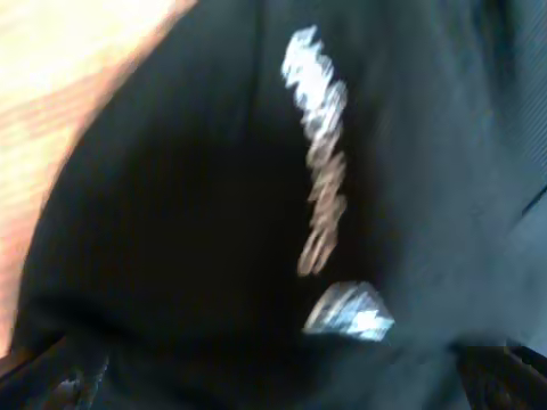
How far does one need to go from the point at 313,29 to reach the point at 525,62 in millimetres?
56

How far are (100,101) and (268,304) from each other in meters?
0.071

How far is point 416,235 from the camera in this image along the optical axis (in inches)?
3.95

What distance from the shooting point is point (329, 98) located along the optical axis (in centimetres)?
9.6

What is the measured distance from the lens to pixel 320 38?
0.094 m

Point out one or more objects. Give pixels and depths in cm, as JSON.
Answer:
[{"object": "white label", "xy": [317, 171], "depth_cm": 9.9}]

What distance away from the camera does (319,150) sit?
0.098m

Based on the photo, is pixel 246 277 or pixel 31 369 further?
pixel 246 277

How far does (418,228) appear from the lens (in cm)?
10.0

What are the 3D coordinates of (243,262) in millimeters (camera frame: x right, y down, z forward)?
(-8, 16, 103)

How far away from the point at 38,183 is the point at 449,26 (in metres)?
0.117

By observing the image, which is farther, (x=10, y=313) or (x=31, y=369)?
(x=10, y=313)

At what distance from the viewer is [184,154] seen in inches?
3.92

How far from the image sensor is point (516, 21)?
9.2 cm

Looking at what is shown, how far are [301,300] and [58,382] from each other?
0.196 ft

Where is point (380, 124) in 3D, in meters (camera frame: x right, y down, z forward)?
(0.028, -0.021, 0.096)

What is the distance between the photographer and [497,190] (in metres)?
0.099
